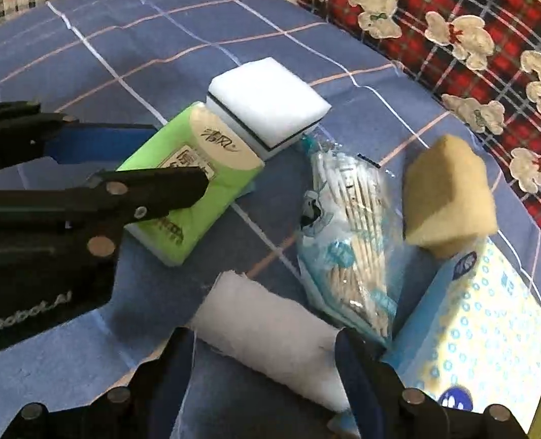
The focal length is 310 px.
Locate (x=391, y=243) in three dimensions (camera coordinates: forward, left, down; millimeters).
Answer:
(150, -61, 11)

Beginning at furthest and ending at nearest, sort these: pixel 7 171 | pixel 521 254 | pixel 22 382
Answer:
1. pixel 521 254
2. pixel 7 171
3. pixel 22 382

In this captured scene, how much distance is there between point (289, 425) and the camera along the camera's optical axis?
12.2 cm

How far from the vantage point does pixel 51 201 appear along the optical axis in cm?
6.8

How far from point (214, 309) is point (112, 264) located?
0.06 metres

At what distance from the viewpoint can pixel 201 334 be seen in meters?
0.12

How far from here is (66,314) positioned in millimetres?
58

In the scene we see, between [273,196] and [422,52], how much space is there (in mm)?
257

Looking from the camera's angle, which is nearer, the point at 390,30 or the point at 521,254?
the point at 521,254

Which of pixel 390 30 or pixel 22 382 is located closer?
pixel 22 382

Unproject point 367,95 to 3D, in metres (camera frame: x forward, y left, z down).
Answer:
(0.264, -0.089, -0.117)

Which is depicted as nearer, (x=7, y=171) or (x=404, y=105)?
(x=7, y=171)

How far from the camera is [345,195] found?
16.0 centimetres

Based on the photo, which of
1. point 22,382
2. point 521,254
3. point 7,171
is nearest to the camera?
point 22,382

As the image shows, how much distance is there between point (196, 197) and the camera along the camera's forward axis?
0.13 m

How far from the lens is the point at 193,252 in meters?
0.15

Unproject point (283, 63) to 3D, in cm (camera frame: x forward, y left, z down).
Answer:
(25.7, -1.2, -14.2)

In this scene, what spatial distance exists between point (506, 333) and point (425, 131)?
0.21 meters

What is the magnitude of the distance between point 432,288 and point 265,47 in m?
0.25

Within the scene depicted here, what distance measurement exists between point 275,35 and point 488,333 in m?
0.31

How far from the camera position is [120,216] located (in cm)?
8.4

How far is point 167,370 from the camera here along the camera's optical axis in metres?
0.08

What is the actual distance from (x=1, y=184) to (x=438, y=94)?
1.334 feet
